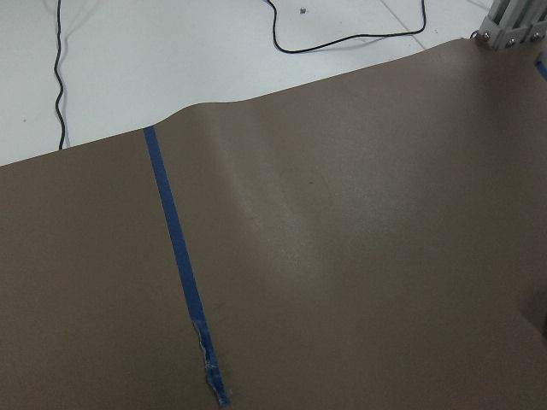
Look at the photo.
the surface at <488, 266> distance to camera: 11.7 inches
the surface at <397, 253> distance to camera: 12.1 inches
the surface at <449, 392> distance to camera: 10.0 inches
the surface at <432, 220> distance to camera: 12.6 inches
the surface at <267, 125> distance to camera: 14.9 inches
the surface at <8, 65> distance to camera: 23.5 inches
